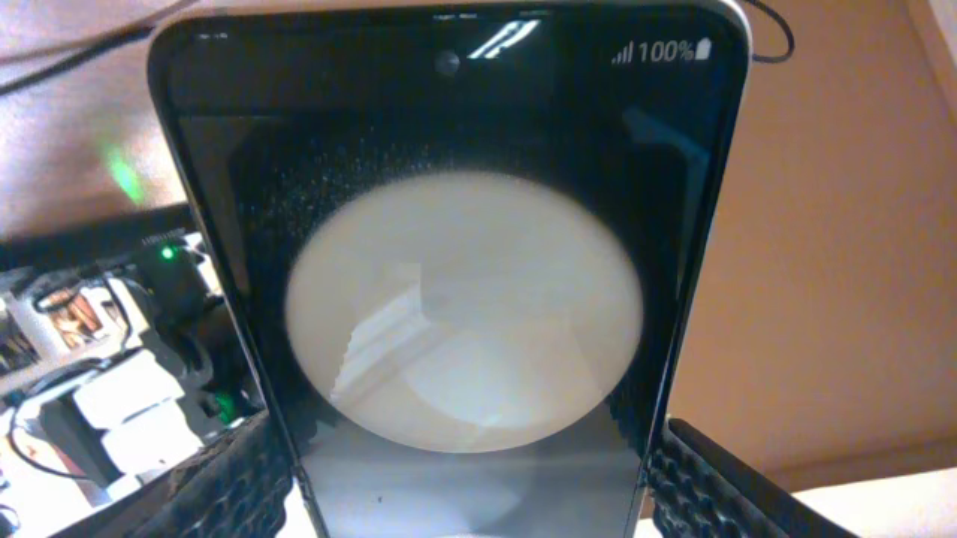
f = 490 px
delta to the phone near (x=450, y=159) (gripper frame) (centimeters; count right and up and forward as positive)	-0.3, 5.7, -0.8
